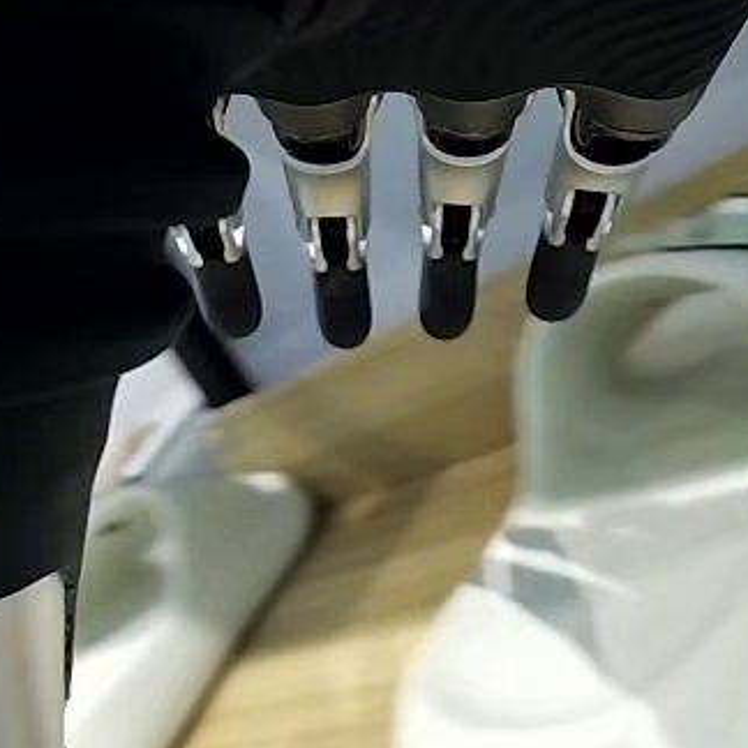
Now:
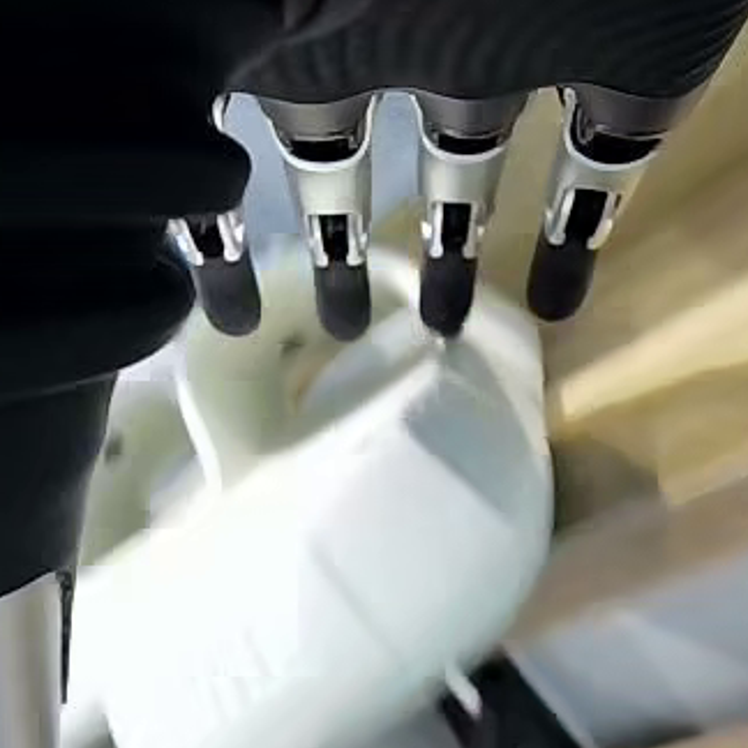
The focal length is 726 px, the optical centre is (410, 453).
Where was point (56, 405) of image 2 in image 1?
on the gripper
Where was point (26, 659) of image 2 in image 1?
on the gripper
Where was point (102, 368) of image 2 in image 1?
on the gripper
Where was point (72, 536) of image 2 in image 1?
on the gripper
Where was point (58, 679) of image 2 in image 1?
on the gripper
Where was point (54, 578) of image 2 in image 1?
on the gripper
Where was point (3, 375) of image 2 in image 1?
on the gripper
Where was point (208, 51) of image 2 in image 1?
on the gripper
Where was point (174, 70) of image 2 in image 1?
on the gripper
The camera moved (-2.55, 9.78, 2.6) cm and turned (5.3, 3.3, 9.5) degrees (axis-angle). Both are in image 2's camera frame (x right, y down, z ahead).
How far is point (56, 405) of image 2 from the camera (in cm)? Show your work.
Match in image 1: it moves with the camera, so can't triangulate
Depth by eye ≈ 6.3 cm
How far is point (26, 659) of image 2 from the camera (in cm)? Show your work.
Match in image 1: it moves with the camera, so can't triangulate
Depth by eye ≈ 7.3 cm
